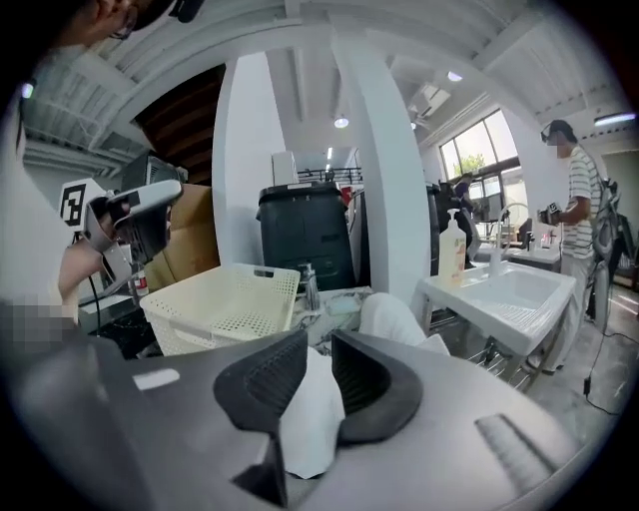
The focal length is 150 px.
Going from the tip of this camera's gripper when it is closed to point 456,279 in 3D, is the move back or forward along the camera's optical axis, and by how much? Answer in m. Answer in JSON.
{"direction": "forward", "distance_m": 0.334}

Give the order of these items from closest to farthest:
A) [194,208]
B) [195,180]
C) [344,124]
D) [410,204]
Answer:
1. [410,204]
2. [194,208]
3. [195,180]
4. [344,124]

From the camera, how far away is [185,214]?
2.100 feet

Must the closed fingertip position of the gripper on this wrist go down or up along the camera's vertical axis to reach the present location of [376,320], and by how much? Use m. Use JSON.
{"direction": "down", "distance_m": 0.113}

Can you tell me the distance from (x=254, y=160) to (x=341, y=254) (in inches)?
44.99

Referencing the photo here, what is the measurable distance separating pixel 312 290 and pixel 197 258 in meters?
0.760

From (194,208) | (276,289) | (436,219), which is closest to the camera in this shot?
(276,289)

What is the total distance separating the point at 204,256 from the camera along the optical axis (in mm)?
830

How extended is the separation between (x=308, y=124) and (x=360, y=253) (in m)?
6.520

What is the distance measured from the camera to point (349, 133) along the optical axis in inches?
204.74

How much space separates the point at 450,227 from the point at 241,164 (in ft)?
4.245

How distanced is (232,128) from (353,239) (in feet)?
4.134

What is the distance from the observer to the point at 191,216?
702 mm

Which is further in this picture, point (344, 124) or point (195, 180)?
point (344, 124)

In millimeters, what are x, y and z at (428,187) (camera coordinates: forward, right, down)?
(825, 739, -450)

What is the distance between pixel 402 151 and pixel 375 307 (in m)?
0.623

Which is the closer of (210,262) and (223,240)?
(223,240)

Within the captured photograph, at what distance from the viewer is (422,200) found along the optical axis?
1.754ft

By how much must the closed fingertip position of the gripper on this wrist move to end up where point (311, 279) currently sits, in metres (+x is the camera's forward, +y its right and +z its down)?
(0.393, -0.017, 0.033)

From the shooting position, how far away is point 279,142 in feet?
7.369

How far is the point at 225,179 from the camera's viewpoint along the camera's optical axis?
0.742 metres

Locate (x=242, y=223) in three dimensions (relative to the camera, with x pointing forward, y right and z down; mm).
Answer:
(942, -514, -211)

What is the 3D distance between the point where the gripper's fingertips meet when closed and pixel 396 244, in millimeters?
562

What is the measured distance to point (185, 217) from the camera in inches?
25.72

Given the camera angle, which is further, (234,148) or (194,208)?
(234,148)

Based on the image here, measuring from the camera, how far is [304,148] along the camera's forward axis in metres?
5.339

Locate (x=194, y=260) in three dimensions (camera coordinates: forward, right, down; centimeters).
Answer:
(73.8, -72.9, 3.9)
